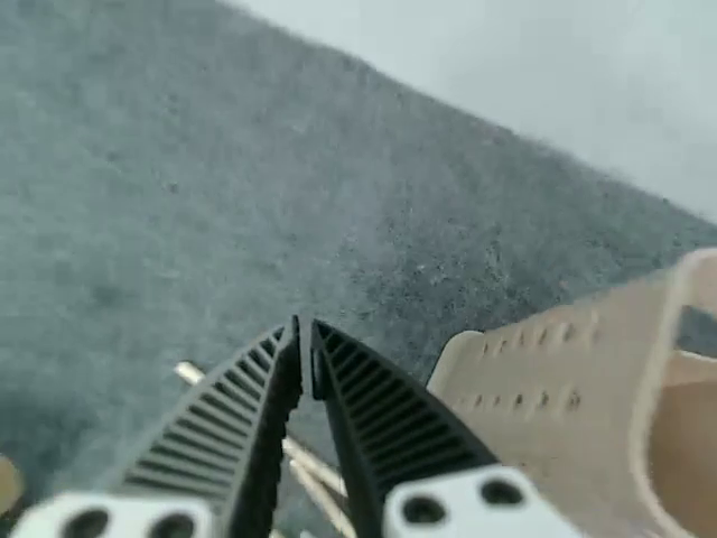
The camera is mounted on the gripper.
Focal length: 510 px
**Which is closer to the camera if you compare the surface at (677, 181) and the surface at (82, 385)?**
surface at (82, 385)

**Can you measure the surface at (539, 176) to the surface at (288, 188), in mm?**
154

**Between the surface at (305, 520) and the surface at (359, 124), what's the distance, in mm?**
208

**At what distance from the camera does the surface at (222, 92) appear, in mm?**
279

